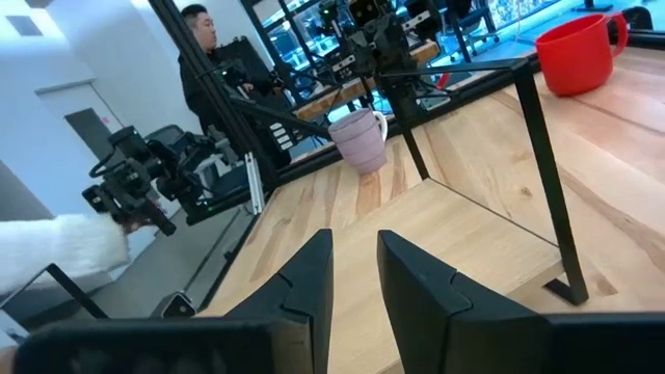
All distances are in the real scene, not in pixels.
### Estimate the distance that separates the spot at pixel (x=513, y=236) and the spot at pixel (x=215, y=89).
~26.9 inches

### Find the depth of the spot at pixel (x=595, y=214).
~11.8 inches

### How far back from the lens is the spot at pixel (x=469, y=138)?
~21.8 inches

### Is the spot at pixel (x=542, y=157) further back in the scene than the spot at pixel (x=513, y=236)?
no

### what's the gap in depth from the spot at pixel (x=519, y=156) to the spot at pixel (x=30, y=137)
~103.3 inches

